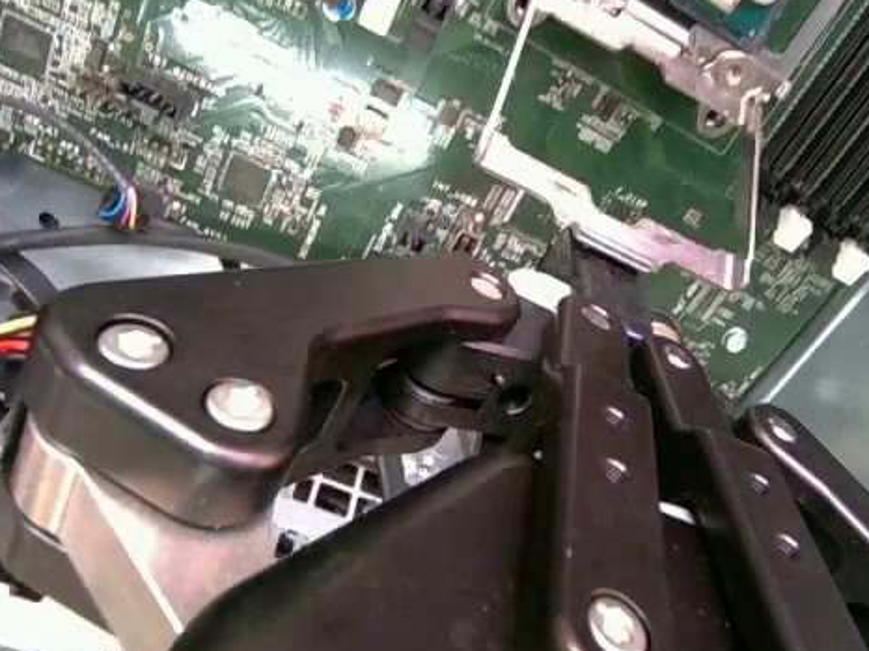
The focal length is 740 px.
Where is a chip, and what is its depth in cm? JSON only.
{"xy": [23, 43], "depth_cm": 17.7}
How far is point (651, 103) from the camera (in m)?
0.19
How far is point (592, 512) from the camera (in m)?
0.07
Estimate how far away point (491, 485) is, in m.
0.08
